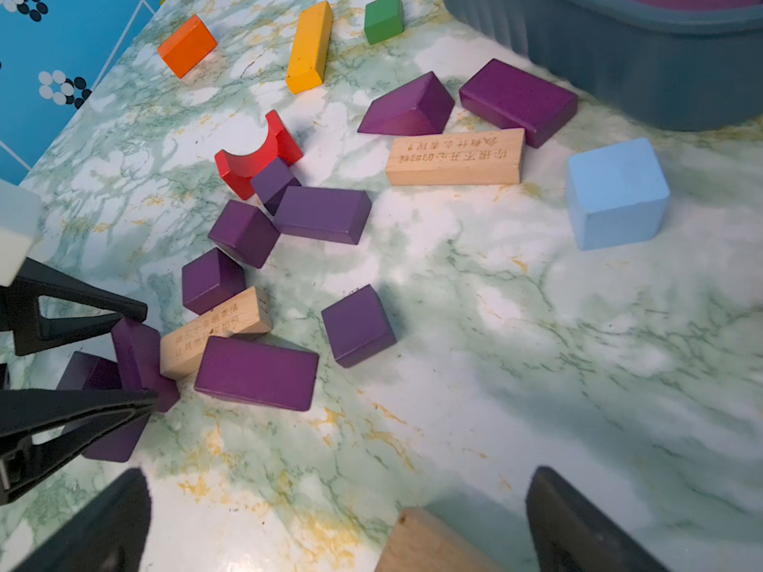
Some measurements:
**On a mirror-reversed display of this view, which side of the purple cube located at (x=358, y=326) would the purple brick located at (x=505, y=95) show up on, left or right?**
left

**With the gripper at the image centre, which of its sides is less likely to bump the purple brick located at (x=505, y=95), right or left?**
left

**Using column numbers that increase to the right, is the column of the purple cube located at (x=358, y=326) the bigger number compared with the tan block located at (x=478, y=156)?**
no

